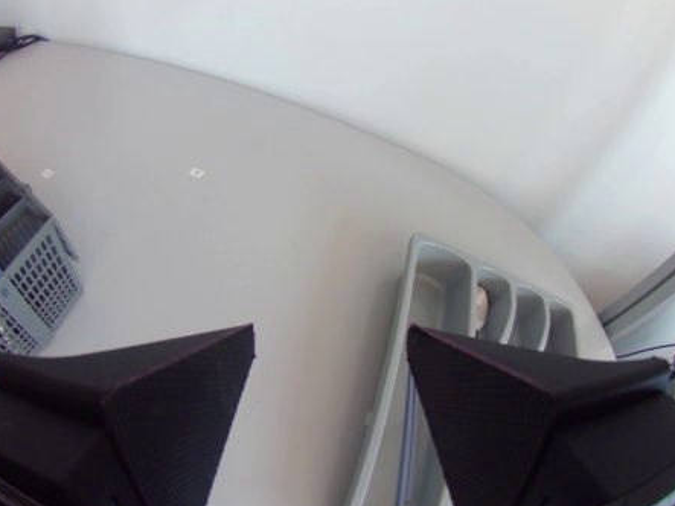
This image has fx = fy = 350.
What is the depth value of the organizer seen at x=430, y=275?
roughly 17.1 inches

Between the surface at x=521, y=491 and the surface at x=471, y=314, which is further from where the shot was taken?
the surface at x=471, y=314

Who's closer to the camera, the surface at x=422, y=369 or the surface at x=576, y=355?
the surface at x=422, y=369

Give me the direct distance from the organizer seen at x=430, y=275 to the surface at x=521, y=491.
roughly 15.6 inches

Is the surface at x=335, y=445 out past 25 inches from the camera?
no

Tell me the distance from the camera to the surface at x=460, y=432.
roughly 3.0 inches

